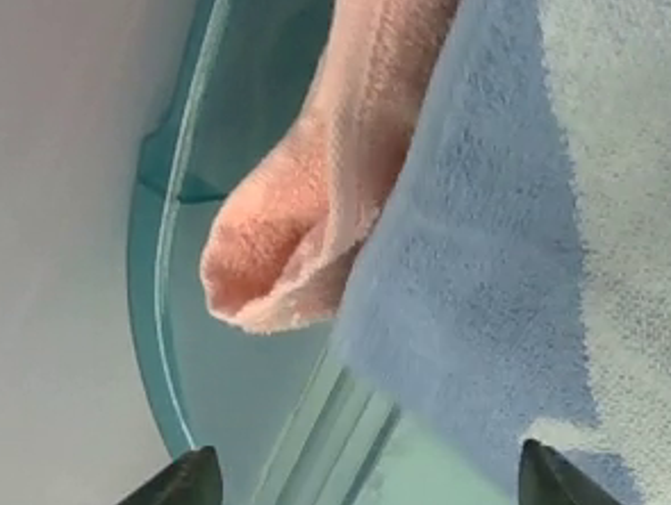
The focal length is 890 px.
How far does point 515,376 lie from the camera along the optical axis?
0.190m

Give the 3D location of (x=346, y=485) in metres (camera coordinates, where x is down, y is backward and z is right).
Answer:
(0.086, -0.321, 0.004)

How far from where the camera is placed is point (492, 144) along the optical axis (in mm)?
163

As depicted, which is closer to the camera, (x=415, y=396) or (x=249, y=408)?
(x=415, y=396)

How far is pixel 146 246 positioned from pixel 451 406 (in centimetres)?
8.6

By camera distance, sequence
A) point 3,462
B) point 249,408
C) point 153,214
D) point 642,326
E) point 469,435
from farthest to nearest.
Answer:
1. point 249,408
2. point 3,462
3. point 153,214
4. point 469,435
5. point 642,326

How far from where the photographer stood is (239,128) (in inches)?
8.14

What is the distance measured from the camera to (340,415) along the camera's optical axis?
31.5cm

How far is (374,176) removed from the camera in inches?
6.94

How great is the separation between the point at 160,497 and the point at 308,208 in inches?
3.43

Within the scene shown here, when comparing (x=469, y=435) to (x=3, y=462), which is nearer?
(x=469, y=435)

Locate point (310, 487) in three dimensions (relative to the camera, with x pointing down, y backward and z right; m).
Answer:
(0.090, -0.335, -0.009)

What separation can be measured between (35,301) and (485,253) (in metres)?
0.116

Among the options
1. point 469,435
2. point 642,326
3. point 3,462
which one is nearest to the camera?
point 642,326

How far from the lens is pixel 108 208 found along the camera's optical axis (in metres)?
0.226

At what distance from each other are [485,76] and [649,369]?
0.218ft

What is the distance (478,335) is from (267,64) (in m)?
0.074

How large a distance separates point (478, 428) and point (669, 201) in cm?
7.3

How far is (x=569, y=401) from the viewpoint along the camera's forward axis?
7.31 inches

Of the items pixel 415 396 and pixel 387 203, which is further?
pixel 415 396

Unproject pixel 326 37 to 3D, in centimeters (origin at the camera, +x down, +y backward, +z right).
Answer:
(-4.4, -19.2, -0.2)

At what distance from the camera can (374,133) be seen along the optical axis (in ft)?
0.556

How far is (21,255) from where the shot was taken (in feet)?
0.700
